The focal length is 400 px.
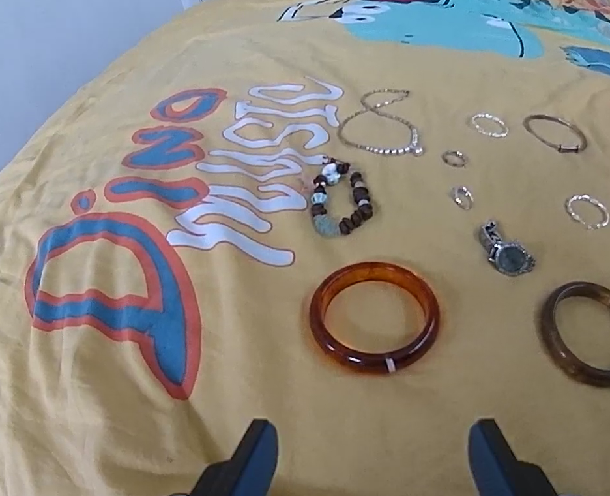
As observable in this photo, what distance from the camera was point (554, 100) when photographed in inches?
15.28

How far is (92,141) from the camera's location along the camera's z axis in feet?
1.61

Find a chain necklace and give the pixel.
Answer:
[380, 147]

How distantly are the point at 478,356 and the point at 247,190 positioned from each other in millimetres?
215

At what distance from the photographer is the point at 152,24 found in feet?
6.09

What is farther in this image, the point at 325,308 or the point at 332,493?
the point at 325,308

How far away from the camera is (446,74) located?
0.44 metres

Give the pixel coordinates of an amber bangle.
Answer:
[375,365]

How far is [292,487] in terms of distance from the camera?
6.97 inches

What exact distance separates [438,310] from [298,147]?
209 millimetres

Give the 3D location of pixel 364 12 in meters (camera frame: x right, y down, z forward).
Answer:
(0.089, -0.452, 0.661)

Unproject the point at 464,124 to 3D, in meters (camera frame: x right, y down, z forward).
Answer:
(0.152, -0.128, 0.366)

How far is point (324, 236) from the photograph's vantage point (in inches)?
11.14

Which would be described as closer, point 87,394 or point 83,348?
point 87,394

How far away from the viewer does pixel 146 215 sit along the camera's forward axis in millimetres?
327

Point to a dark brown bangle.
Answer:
[549, 339]

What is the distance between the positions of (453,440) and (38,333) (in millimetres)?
316

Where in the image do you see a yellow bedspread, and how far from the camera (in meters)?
[54, 391], 0.237 meters

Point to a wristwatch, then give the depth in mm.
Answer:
(507, 256), 249 mm

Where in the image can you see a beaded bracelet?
(357, 218)

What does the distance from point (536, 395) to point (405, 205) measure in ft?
0.55

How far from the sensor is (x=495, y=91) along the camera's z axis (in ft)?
1.33

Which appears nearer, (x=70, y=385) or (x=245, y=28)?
(x=70, y=385)
